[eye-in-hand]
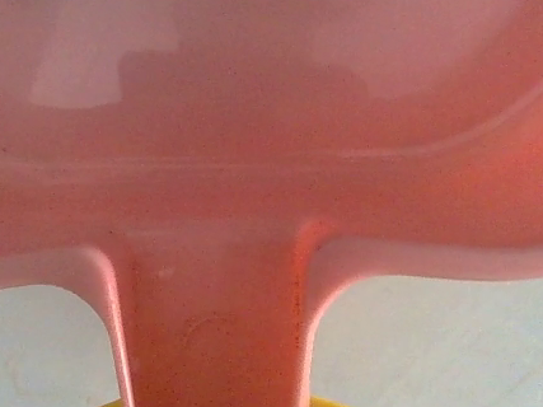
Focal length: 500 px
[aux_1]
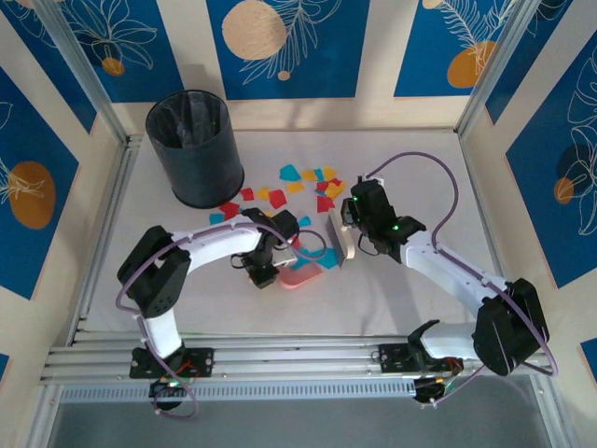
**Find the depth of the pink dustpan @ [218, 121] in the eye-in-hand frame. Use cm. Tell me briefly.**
Looks like 9.1 cm.

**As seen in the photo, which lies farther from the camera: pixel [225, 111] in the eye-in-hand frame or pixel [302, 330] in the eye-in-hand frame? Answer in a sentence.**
That's pixel [225, 111] in the eye-in-hand frame.

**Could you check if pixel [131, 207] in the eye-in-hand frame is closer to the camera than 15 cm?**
Yep

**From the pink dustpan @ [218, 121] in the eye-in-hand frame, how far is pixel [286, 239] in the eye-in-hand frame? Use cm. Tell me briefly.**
Around 3.3 cm.

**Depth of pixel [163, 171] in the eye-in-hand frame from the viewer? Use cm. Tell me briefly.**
Looks like 8.7 cm.

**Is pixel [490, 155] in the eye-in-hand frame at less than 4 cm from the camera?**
Nope

